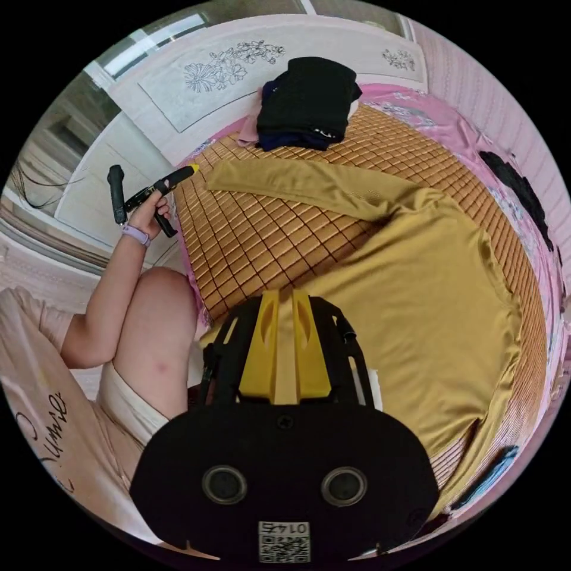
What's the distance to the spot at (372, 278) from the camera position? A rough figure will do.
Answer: About 22 cm from the camera.
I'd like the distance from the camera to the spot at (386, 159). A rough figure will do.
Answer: Somewhere near 26 cm.
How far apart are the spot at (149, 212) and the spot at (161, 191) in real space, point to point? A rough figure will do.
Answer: Close to 5 cm.
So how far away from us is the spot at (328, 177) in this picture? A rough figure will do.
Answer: Approximately 27 cm.
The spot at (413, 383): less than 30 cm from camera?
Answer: yes
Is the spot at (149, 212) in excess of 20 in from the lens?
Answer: no
